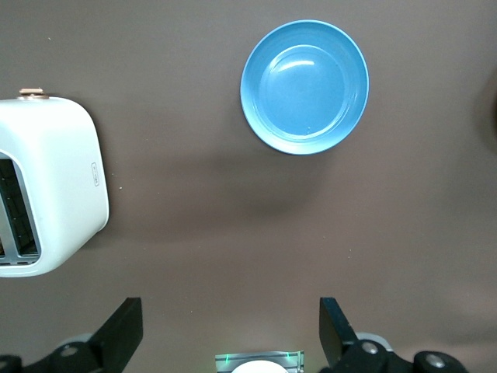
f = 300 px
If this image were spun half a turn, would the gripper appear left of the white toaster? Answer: Yes.
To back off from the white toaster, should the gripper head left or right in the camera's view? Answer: Right.
